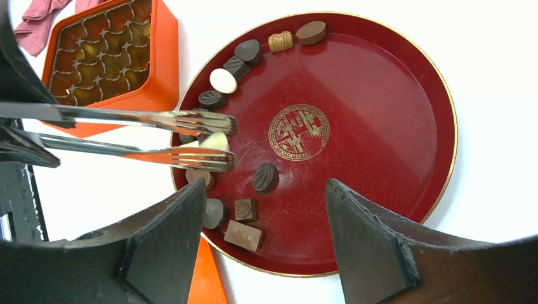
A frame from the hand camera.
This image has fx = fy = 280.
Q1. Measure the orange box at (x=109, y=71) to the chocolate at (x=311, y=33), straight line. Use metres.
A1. 0.285

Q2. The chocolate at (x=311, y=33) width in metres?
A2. 0.035

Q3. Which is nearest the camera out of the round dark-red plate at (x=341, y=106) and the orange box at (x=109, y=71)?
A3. round dark-red plate

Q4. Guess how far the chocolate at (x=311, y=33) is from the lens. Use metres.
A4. 0.333

